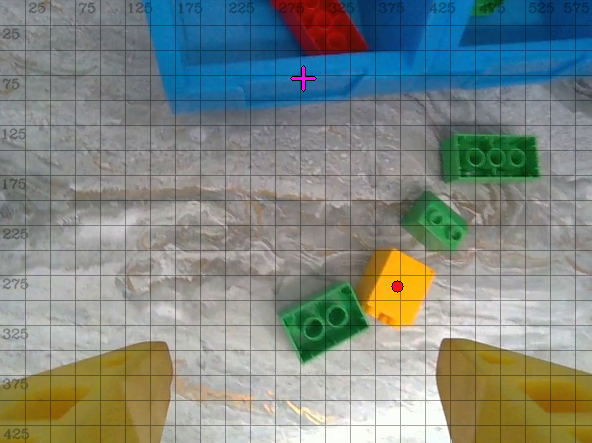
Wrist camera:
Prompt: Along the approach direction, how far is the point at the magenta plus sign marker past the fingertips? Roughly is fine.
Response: Estimated 0.16 m.

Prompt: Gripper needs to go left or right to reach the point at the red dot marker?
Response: Going by the photo, right.

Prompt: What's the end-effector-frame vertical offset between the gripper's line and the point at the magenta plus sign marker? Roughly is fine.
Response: Roughly 0.05 m up.

